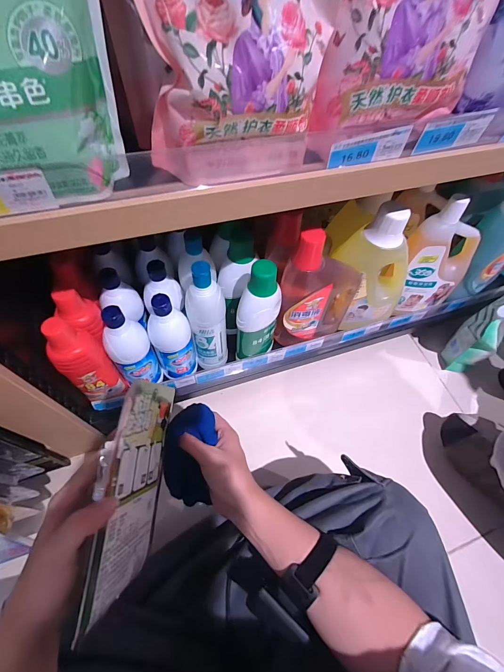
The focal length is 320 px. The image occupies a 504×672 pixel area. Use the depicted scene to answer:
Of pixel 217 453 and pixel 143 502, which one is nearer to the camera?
pixel 143 502

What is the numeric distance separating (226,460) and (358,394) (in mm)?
473

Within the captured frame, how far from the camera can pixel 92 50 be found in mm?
240

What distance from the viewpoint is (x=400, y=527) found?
364 millimetres

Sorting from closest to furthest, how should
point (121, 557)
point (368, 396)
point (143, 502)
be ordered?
point (121, 557) → point (143, 502) → point (368, 396)

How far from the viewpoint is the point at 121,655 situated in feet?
1.319

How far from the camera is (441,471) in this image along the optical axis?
0.645m

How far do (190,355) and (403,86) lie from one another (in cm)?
46.5

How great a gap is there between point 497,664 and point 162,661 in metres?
0.382

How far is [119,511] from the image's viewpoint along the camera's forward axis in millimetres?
292

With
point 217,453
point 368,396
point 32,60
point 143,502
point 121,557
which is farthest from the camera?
point 368,396

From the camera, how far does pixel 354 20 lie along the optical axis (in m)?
0.263

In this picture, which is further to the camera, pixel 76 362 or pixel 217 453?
pixel 76 362

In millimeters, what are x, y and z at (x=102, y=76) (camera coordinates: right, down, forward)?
(-120, -210, 254)

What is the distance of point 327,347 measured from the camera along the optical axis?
27.14 inches

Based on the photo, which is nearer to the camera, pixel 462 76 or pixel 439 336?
pixel 462 76

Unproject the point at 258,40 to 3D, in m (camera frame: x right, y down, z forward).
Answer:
(0.005, -0.215, 0.229)

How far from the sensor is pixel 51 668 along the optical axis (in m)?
0.257

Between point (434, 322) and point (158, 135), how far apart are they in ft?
2.486

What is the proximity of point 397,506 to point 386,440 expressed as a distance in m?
0.349

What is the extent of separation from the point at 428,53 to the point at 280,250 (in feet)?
0.961

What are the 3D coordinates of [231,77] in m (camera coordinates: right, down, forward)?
(-0.015, -0.196, 0.238)

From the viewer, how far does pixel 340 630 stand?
1.000 feet
